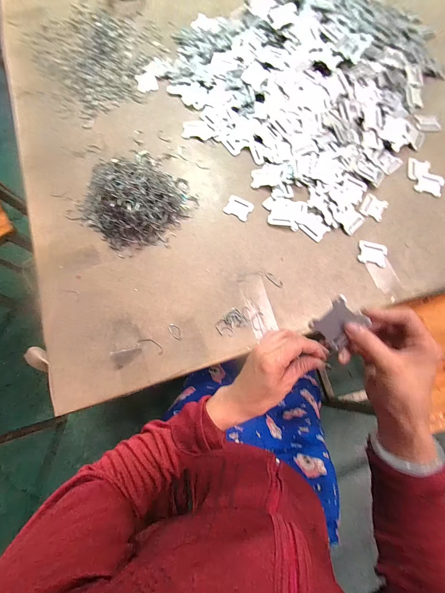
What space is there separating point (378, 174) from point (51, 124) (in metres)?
0.75

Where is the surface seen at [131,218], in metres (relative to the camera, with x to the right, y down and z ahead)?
(-0.172, -0.147, 0.479)

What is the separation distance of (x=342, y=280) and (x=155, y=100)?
0.61 m

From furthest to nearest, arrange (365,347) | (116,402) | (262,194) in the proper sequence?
1. (116,402)
2. (262,194)
3. (365,347)

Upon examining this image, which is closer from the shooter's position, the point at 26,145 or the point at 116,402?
the point at 26,145

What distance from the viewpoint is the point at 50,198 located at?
54.1 cm

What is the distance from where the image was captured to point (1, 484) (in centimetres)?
103.7

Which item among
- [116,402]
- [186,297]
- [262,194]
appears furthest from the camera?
[116,402]

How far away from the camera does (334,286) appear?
48.2cm

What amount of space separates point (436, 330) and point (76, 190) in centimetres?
91.1

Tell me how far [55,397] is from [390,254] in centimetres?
67.1

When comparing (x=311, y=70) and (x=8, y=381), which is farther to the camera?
(x=8, y=381)

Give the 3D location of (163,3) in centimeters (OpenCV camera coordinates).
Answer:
(-16.7, -83.6, 71.8)

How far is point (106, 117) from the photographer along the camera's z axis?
603mm

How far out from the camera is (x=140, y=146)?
1.890 feet

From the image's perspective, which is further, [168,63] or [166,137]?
[168,63]

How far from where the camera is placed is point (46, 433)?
1.11 metres

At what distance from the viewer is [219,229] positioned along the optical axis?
1.698ft

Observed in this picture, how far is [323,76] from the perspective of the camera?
0.54 meters

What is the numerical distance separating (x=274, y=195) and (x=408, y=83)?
1.429 feet

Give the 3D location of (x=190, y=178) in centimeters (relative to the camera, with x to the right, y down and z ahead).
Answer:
(-6.9, -25.6, 54.7)

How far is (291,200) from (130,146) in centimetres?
38.6

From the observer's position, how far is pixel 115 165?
480 mm
